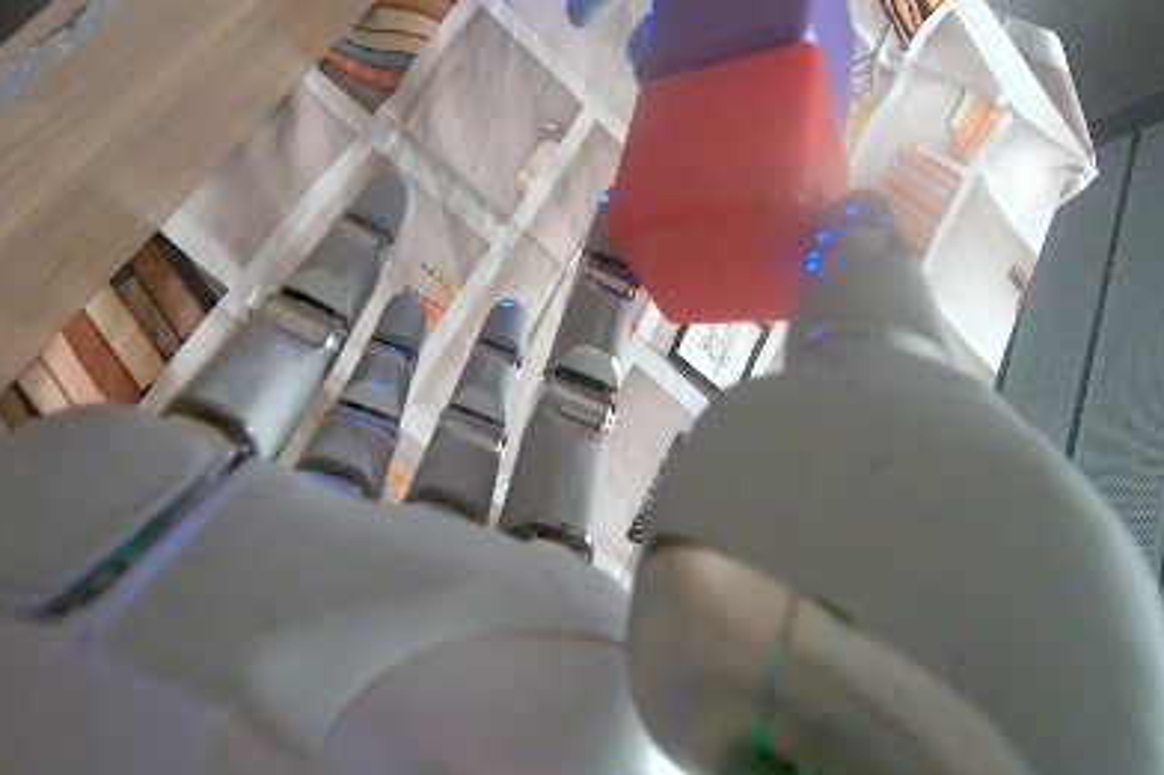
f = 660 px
From this photo, how wide is the red block at (x=728, y=200) (inches)? Just the number.
1.7
